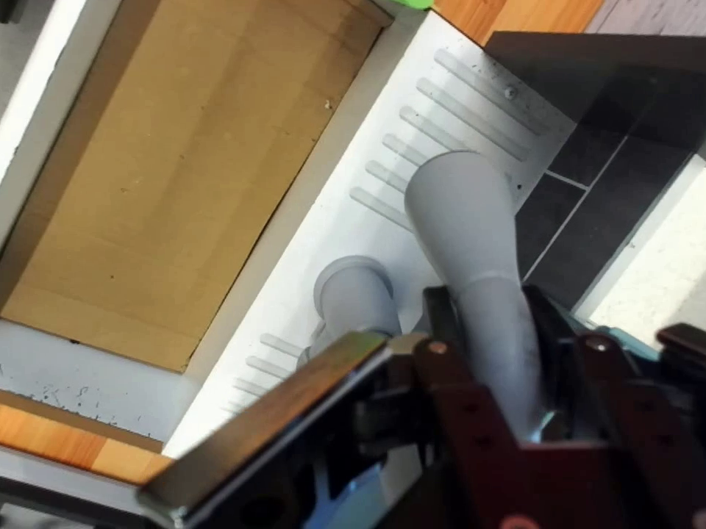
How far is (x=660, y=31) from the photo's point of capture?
0.811 ft

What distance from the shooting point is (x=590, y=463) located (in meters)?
0.087

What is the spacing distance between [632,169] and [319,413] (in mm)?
241

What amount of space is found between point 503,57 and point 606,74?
9.1cm

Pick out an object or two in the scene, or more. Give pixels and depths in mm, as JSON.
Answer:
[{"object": "nozzle", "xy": [465, 214], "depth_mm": 169}]

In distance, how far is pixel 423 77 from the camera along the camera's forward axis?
312 mm

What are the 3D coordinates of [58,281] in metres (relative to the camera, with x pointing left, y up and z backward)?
(0.215, -0.013, -0.415)

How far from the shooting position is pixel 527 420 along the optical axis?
13.6 centimetres

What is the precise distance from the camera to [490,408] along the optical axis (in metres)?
0.094

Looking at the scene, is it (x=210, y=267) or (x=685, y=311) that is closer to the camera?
(x=210, y=267)

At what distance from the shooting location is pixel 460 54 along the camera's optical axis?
309mm

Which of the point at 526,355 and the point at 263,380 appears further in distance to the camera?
the point at 263,380

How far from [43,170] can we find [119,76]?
8.3cm

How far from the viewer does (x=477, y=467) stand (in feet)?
0.260

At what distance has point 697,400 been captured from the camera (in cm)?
11.7

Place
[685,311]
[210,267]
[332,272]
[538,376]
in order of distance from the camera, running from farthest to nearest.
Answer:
1. [685,311]
2. [210,267]
3. [332,272]
4. [538,376]

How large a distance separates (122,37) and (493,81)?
239 millimetres

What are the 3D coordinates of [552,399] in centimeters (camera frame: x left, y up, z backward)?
(-5.2, -3.5, -13.8)
